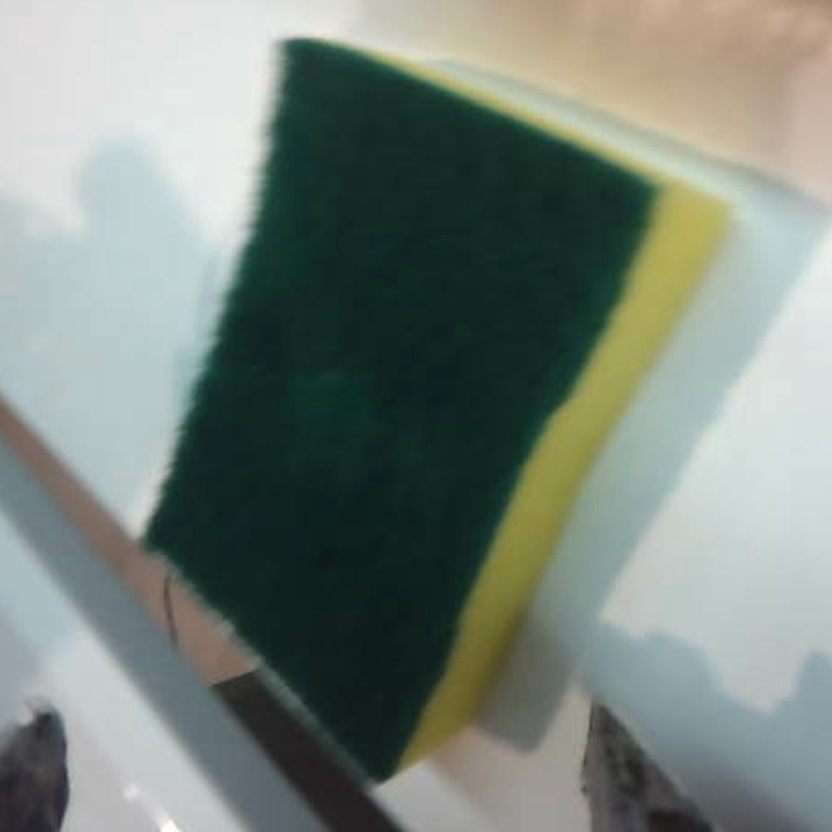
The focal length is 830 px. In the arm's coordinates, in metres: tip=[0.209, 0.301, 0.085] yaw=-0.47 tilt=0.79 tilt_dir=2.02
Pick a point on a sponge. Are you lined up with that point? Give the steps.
Sponge: pixel (416, 470)
Going straight down, the gripper lands at: (525, 613)
Error right in the image ≈ -0.012 m
Error up in the image ≈ 0.022 m
Image right, in the arm's axes = (cos(yaw), sin(yaw)) = (cos(-0.47), sin(-0.47)) = (0.892, -0.453)
Image up, in the arm's axes = (-sin(yaw), cos(yaw)) = (0.453, 0.892)
Move = error right · image right + error up · image up = -0.012 · (0.892, -0.453) + 0.022 · (0.453, 0.892) = (-0.001, 0.025) m
Goal = tip + move = (0.209, 0.301) + (-0.001, 0.025) = (0.208, 0.326) m
Distance to move = √((-0.001)² + 0.025²) = 0.025 m
Lined up (within 0.02 m)? 0.025 ≥ 0.02, so no
